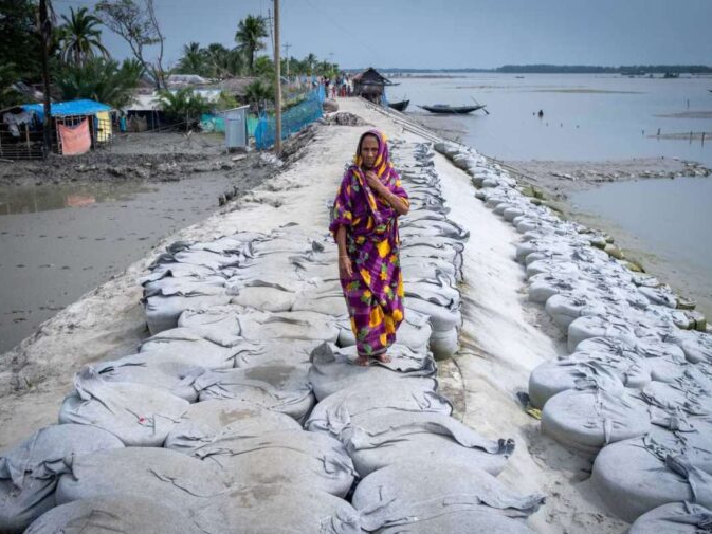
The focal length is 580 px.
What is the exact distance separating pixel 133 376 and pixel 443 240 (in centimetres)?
315

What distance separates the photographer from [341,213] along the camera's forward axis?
295 cm

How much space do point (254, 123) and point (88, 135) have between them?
18.3 feet

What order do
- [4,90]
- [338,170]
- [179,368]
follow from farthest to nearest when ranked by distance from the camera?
[4,90] → [338,170] → [179,368]

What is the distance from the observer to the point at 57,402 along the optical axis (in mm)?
3341

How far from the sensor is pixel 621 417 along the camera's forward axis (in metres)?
3.00

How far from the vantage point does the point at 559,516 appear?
267 centimetres

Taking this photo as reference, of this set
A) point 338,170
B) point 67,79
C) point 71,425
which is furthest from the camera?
point 67,79

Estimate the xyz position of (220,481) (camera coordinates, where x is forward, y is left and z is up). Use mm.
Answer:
(2084, 485, -770)

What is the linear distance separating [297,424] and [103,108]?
19.9 metres

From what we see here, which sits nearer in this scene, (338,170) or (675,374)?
(675,374)

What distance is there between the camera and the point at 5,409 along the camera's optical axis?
3.28 metres

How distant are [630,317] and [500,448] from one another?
349 cm

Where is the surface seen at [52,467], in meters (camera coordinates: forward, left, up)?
(2.10, 1.09, -0.72)

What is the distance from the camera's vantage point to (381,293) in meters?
3.01

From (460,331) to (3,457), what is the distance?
122 inches

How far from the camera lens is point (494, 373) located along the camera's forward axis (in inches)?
156

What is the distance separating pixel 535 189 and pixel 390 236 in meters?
12.7

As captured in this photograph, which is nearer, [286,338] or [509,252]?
[286,338]

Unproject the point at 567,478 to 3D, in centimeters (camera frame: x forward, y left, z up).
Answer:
(293, -107, -107)

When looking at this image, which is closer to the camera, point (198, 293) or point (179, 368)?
point (179, 368)

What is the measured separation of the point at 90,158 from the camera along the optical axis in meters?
17.9

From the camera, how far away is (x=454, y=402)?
3.36 metres
